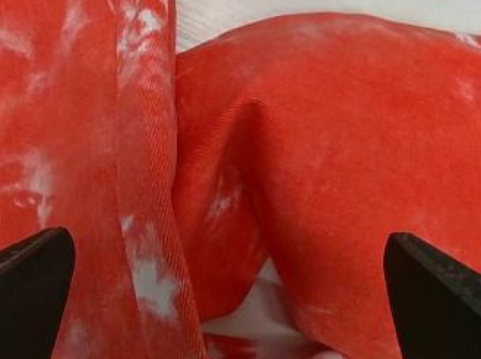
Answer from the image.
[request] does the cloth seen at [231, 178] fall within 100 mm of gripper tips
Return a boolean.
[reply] True
